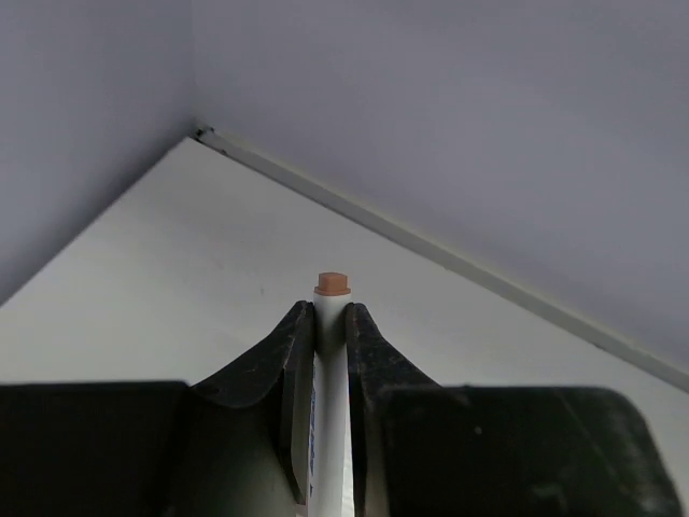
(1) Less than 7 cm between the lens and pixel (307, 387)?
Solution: no
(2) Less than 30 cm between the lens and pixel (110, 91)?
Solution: no
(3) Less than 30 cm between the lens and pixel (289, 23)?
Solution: no
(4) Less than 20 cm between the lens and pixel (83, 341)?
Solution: no
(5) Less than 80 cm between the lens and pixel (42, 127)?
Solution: yes
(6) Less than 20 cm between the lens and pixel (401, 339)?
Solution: no
